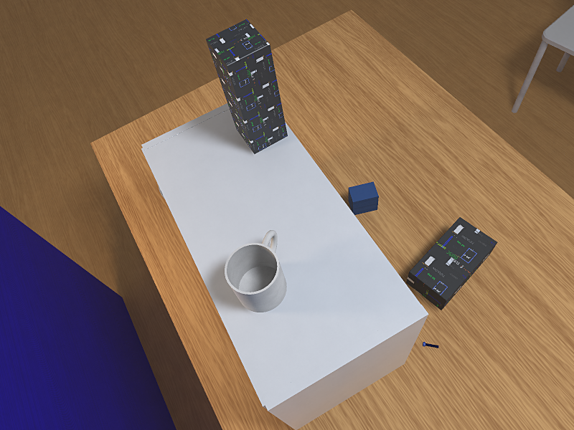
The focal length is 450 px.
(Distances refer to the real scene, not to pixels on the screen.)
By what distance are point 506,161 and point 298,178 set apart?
0.629 metres

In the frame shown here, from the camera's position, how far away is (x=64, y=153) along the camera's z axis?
250.4cm

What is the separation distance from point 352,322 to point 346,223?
15.7cm

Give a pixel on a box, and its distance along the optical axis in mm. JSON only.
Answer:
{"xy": [249, 84], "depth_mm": 658}

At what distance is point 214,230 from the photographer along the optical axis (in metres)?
0.719

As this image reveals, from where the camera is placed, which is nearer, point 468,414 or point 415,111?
point 468,414

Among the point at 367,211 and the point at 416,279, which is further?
the point at 367,211

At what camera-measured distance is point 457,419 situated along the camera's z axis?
834 mm

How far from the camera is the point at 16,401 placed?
0.883 meters

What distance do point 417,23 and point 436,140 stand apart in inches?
71.76

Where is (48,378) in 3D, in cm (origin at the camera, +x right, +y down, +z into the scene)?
(-55.7, 38.3, 104.2)

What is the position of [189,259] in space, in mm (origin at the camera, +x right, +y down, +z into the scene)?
(-236, 108, 1073)

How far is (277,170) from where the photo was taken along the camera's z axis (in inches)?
29.99

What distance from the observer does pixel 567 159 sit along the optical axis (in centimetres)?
207.6

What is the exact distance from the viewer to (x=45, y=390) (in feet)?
3.287

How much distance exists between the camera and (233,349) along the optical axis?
3.126 feet

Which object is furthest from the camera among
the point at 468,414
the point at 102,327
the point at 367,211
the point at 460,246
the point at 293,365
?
the point at 102,327

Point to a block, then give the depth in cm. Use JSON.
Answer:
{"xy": [363, 198], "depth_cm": 102.4}

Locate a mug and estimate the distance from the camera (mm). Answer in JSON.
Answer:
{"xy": [257, 274], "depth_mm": 666}

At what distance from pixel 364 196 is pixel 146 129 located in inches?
26.93
